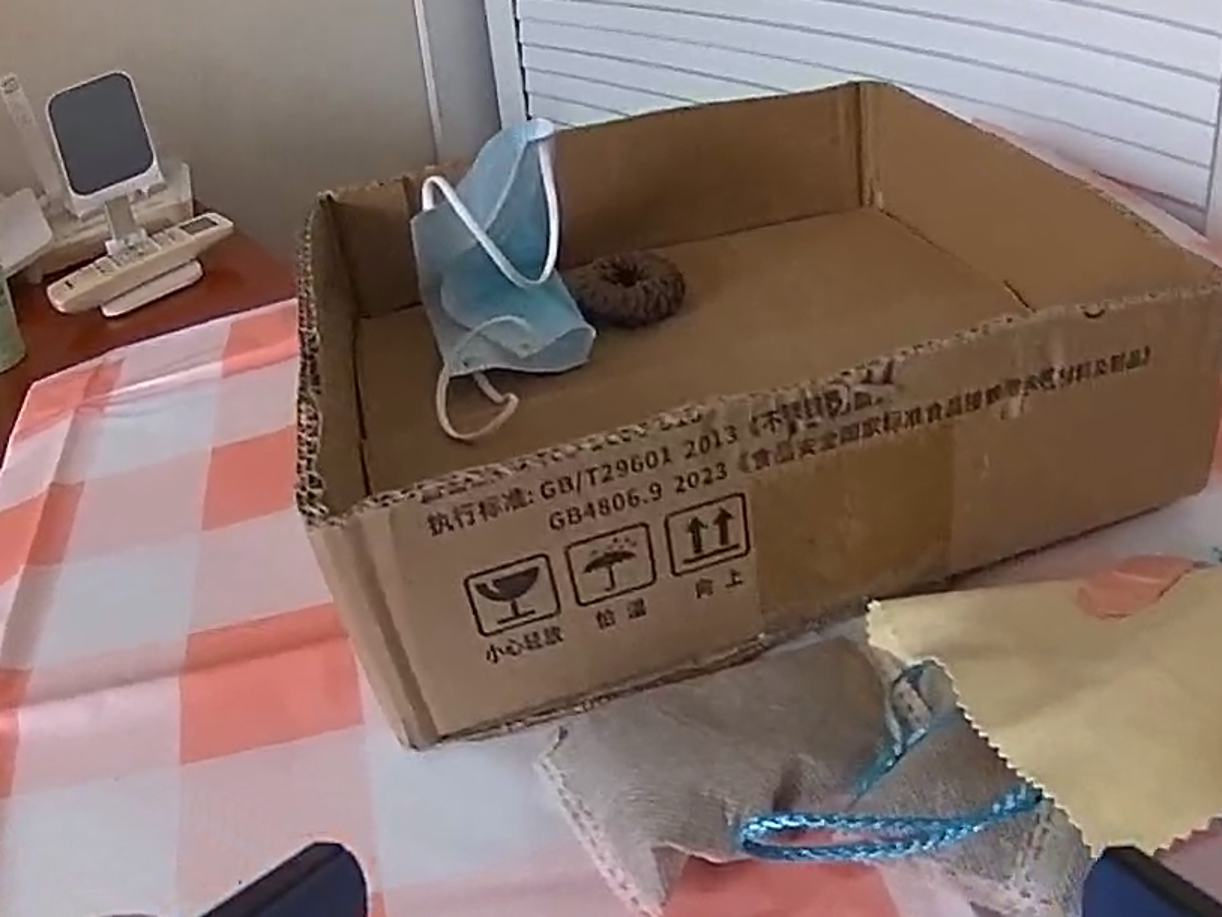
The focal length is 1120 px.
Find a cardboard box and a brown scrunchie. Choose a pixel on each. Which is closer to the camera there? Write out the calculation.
Cardboard box: at (811, 545), depth ≈ 27.7 cm
Brown scrunchie: at (628, 285), depth ≈ 42.9 cm
Compare the depths: 27.7 < 42.9
Closer: cardboard box
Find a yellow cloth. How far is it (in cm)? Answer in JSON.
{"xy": [1174, 701], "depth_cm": 20.8}
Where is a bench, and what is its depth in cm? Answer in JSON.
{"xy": [168, 545], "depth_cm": 35.2}
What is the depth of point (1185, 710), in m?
0.205
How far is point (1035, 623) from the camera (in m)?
0.261
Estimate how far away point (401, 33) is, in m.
0.940
